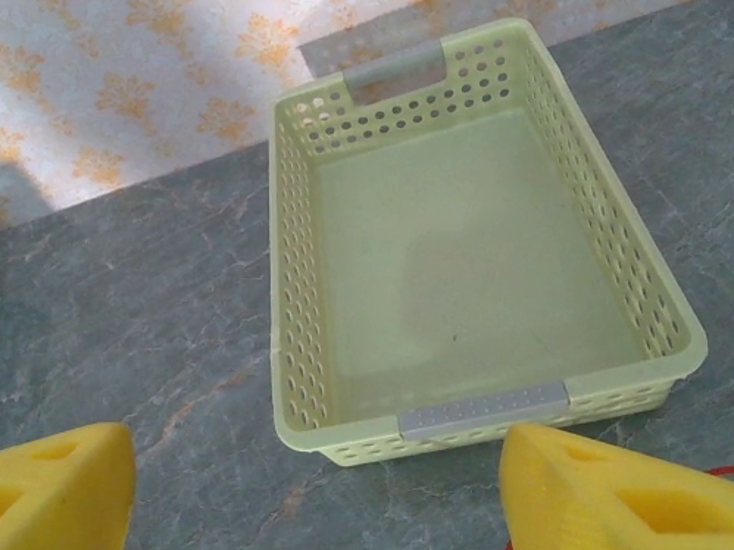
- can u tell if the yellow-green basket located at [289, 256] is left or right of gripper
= left
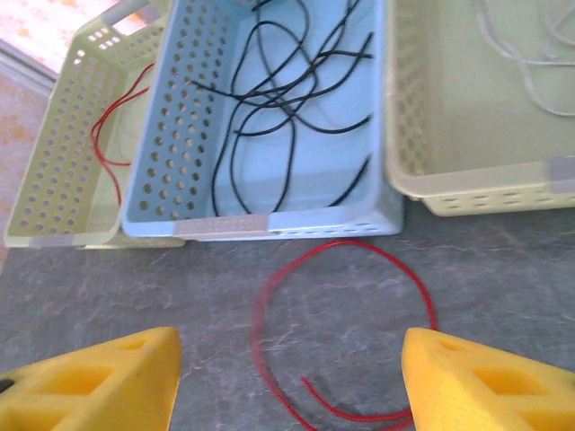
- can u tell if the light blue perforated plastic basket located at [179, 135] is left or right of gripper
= left
